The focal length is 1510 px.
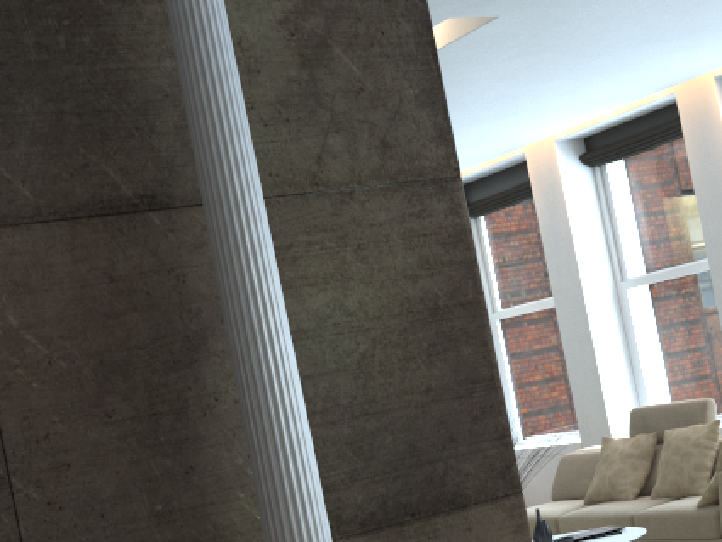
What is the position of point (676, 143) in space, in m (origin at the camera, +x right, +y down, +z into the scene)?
(2.29, -0.93, 10.83)

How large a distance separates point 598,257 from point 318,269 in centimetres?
736

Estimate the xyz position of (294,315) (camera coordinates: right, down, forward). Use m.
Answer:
(-0.19, 0.13, 4.38)

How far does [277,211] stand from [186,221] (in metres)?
0.28

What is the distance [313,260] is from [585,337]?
728cm

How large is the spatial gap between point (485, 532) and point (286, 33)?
161 cm

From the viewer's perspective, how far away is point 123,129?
4227 mm

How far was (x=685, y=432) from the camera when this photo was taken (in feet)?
30.1

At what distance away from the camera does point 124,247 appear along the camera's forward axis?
4.17m

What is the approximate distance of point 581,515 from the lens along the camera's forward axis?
934cm

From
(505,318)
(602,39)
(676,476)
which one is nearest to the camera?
(602,39)

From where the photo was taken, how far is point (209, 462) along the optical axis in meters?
4.18

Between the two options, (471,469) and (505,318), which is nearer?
(471,469)

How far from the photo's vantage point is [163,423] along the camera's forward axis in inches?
163

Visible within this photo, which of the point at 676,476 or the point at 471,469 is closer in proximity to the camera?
the point at 471,469

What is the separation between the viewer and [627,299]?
11464 millimetres

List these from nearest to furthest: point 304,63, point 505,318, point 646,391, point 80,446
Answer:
point 80,446 < point 304,63 < point 646,391 < point 505,318

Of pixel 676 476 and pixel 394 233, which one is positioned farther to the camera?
pixel 676 476

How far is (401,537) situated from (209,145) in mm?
1288

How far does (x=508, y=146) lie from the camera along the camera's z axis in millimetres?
11368

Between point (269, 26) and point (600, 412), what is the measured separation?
744 centimetres

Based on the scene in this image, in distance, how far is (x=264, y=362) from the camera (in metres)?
3.98

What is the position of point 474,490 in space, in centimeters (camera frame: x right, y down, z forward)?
(35, 67, 457)
